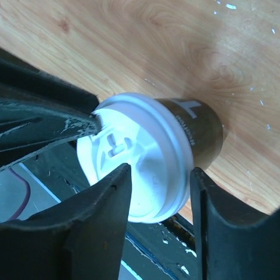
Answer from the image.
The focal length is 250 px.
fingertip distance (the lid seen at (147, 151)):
1.4 centimeters
